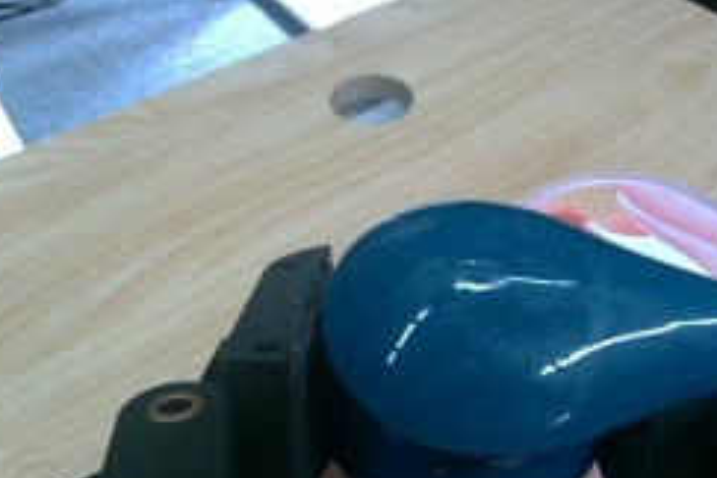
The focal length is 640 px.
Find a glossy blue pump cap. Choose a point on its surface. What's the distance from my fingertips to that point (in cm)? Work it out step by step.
Where the fingertips would meet: at (446, 323), depth ≈ 11.4 cm
Glossy blue pump cap: at (514, 334), depth ≈ 7.2 cm
Ahead = object depth − fingertip depth = 7.2 − 11.4 = -4.2 cm
Right of the fingertips ≈ 0.4 cm
Down from the fingertips ≈ -0.1 cm
Total distance = √(ahead² + right² + down²) = √((-4.2)² + 0.4² + (-0.1)²) = 4.2 cm
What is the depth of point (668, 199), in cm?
22.8
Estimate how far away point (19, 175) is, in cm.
34.2
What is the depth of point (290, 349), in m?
0.076
